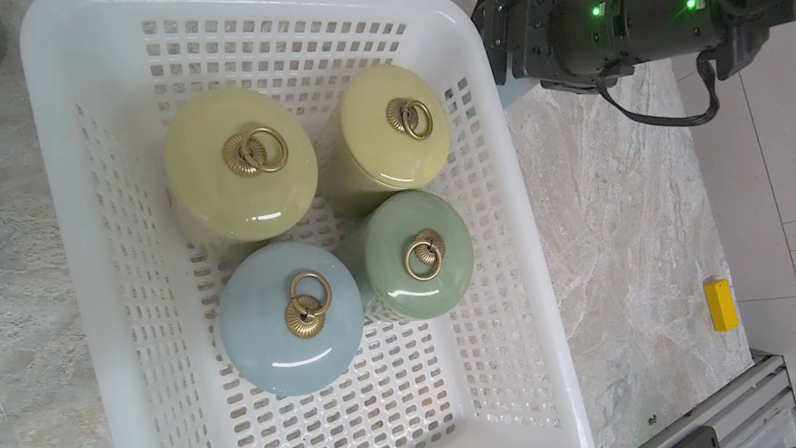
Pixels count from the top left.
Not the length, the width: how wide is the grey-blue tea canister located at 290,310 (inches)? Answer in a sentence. The grey-blue tea canister located at 290,310 is approximately 3.1 inches in width.
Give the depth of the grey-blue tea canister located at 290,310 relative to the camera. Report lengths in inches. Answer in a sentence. The z-distance from the camera to the grey-blue tea canister located at 290,310 is 8.6 inches.
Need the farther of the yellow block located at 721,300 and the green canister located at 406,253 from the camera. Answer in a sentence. Given the yellow block located at 721,300 and the green canister located at 406,253, the farther one from the lens is the yellow block.
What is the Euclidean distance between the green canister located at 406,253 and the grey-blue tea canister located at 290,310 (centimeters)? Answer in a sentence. The Euclidean distance from the green canister located at 406,253 to the grey-blue tea canister located at 290,310 measures 7.8 centimeters.
